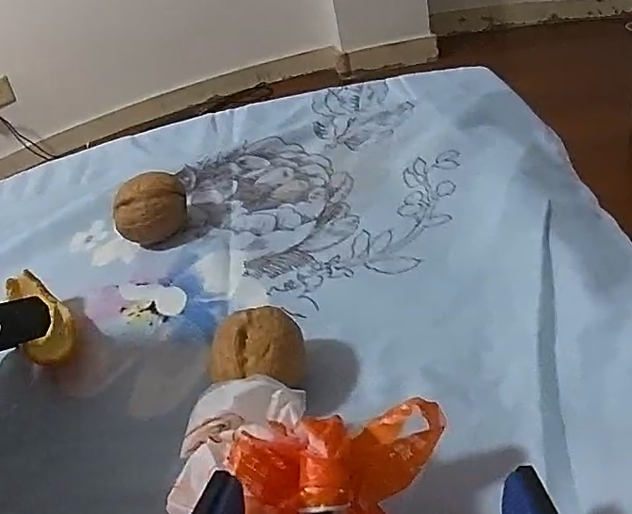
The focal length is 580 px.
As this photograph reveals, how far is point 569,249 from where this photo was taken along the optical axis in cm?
20.8

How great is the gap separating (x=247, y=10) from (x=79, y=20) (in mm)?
498

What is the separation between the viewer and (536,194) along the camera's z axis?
238 mm

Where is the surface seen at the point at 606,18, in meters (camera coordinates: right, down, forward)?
(1.056, -0.943, 1.866)

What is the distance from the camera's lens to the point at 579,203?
9.42 inches

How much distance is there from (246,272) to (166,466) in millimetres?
97

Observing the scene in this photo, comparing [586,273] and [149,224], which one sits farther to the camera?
[149,224]

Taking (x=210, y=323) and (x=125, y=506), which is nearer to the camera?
(x=125, y=506)

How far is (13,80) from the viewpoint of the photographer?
5.083 feet

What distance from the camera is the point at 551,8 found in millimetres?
1828

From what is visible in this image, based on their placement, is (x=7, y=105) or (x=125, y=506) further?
(x=7, y=105)

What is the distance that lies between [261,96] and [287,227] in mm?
1469

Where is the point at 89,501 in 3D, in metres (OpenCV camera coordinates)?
(-0.081, 0.082, 0.179)

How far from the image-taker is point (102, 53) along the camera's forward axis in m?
1.581

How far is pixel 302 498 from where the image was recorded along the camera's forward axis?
4.85 inches

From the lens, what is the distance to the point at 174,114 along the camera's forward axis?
1.700 metres

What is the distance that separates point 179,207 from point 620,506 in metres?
0.228

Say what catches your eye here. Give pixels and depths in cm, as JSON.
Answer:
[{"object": "plastic bag", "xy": [317, 489], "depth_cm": 12.1}]
